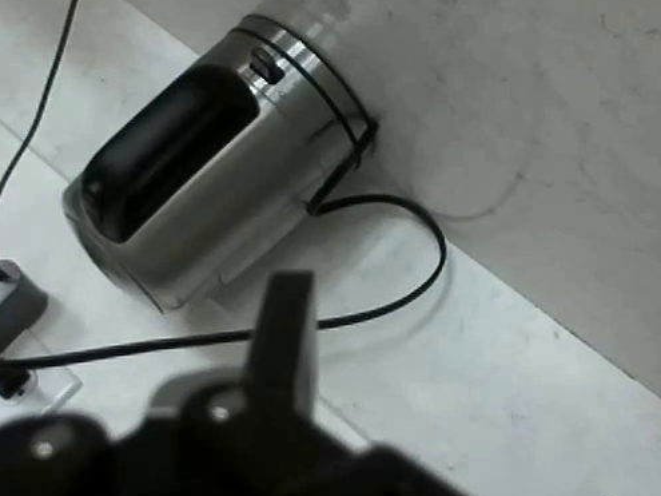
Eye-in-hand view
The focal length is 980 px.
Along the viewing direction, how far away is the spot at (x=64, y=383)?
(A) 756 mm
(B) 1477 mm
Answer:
A
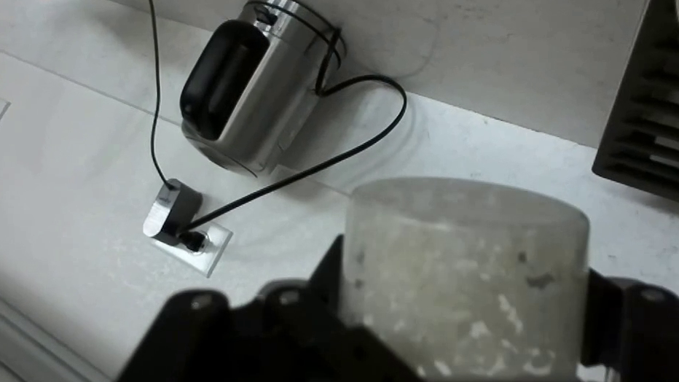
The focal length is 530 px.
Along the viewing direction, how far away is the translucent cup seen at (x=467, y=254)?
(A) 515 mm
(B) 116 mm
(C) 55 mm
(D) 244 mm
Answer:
B
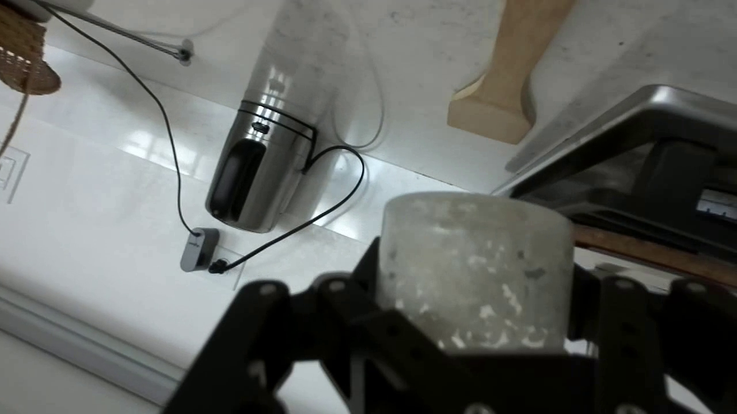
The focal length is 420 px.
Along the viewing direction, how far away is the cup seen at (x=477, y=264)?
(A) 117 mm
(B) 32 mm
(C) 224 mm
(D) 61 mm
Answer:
A
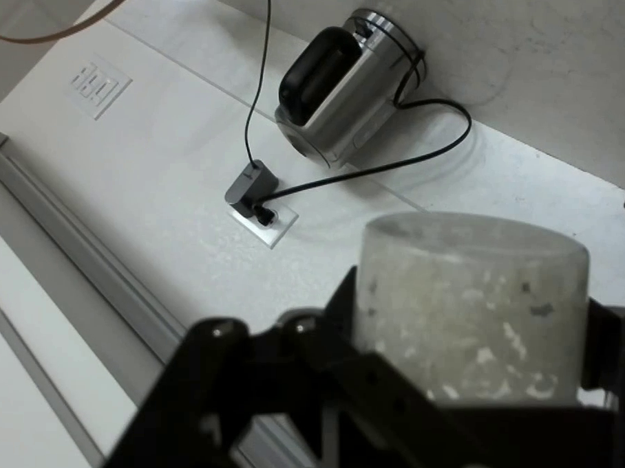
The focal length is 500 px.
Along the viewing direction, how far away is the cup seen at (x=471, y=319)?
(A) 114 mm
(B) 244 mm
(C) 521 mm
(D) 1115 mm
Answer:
A
